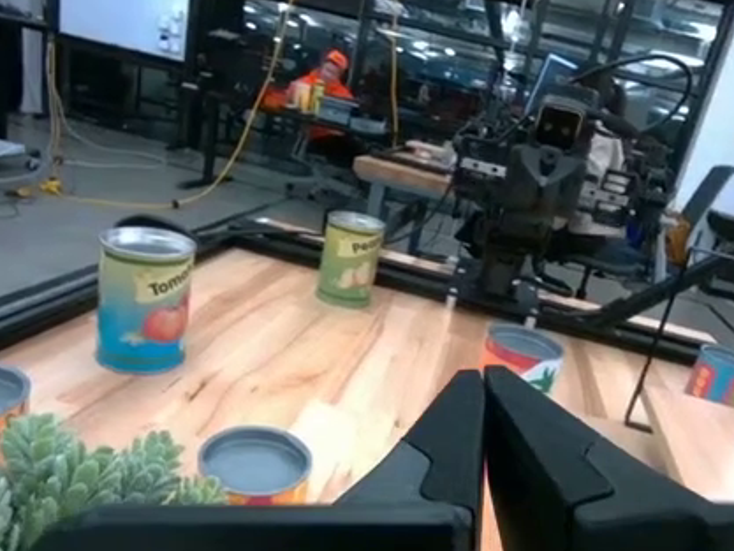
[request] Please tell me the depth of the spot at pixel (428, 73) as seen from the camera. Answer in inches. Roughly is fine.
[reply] Estimated at 167 inches.
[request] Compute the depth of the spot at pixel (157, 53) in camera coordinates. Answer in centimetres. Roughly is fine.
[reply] It's 387 centimetres away.
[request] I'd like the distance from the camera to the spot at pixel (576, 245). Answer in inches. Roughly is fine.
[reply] It's 26 inches away.
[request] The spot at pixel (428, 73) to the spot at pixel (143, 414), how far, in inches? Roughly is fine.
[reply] Around 165 inches, point to point.
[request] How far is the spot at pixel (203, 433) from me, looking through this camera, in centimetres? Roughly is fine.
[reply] 41 centimetres from the camera.
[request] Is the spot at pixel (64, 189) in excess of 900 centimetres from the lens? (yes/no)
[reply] No.
